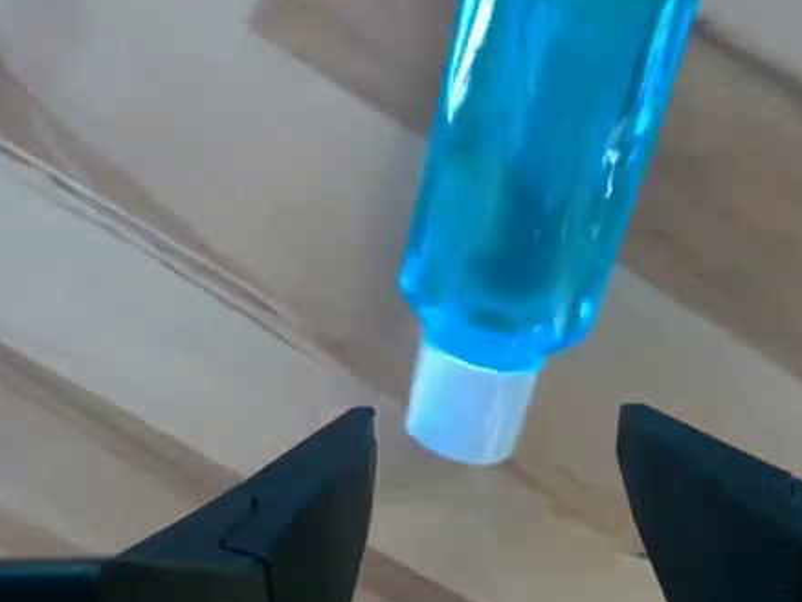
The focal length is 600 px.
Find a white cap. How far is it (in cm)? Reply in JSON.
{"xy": [468, 408], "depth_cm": 10.7}
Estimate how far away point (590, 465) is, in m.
0.131
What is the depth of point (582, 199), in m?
0.095
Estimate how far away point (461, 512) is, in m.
0.139
